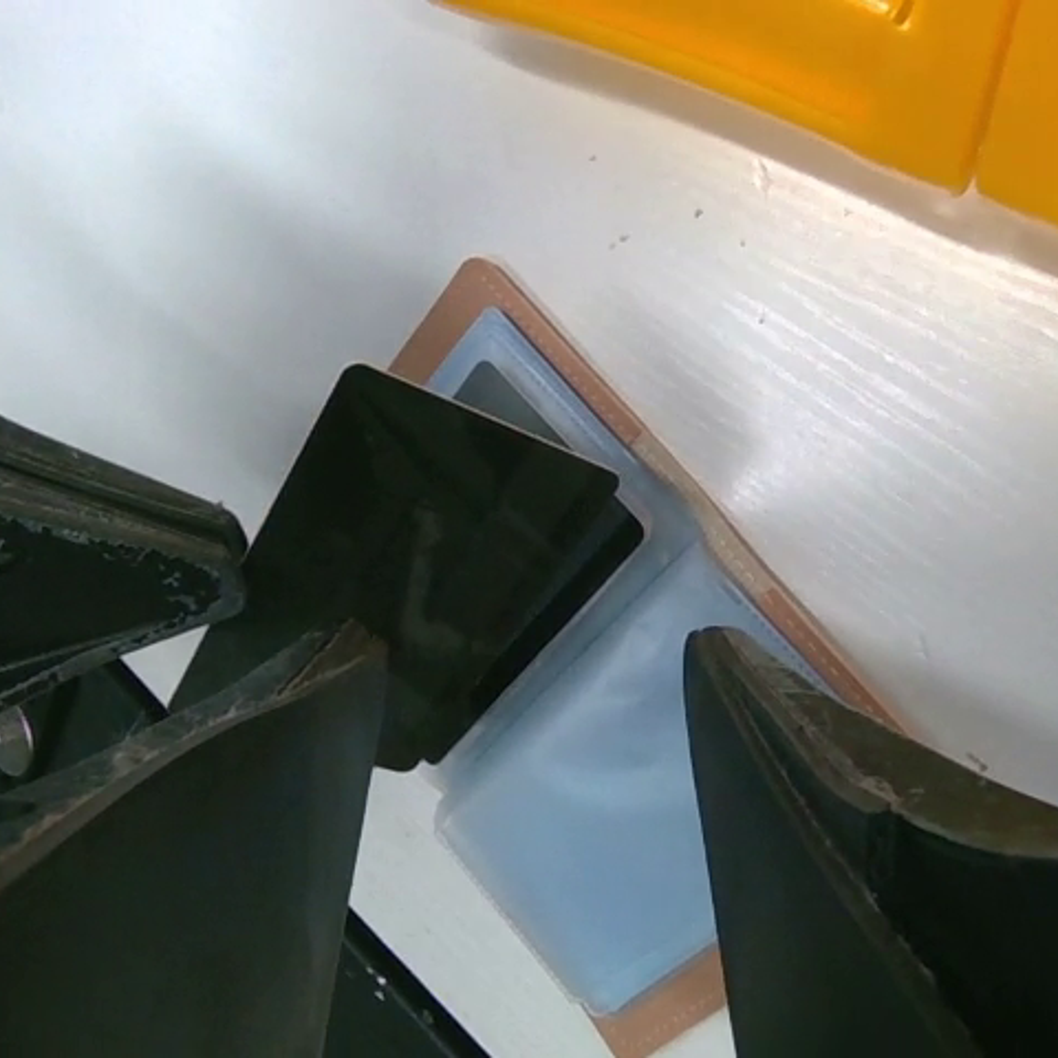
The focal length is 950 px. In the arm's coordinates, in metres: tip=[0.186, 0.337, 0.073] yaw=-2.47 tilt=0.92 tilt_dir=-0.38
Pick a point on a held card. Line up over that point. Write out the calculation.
Held card: pixel (446, 532)
Spot straight below the gripper: (678, 591)
Gap right in the image ≈ -0.022 m
Gap up in the image ≈ 0.015 m
Image right, in the arm's axes = (cos(yaw), sin(yaw)) = (cos(-2.47), sin(-2.47)) = (-0.783, -0.622)
Image up, in the arm's axes = (-sin(yaw), cos(yaw)) = (0.622, -0.783)
Move = gap right * image right + gap up * image up = -0.022 * (-0.783, -0.622) + 0.015 * (0.622, -0.783) = (0.027, 0.002) m
New position = tip + move = (0.186, 0.337) + (0.027, 0.002) = (0.213, 0.339) m
Length of the move = sqrt(0.027^2 + 0.002^2) = 0.027 m
Lined up before the move (within 0.02 m)? 0.027 >= 0.02, so no
